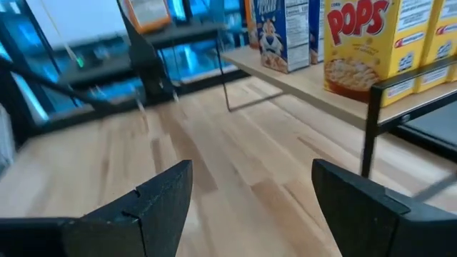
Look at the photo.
Teleop check — nudging the hand 10 cm forward, would it still be short of the carton near (315, 46)? (Y/N) Y
Check whether the yellow cereal box near (440, 46) lies right of the TCP. (Y/N) Y
How much farther forward along the gripper's pointing direction is the yellow cereal box near (440, 46) than the fingertips? Close to 11.9 cm.
Robot, how far up or down in your own frame do you need to shift to line up with the carton near (315, 46)? You need 5.0 cm up.
How far should the hand move laterally to line up with the carton near (315, 46)? For the carton near (315, 46): 10.9 cm to the right.
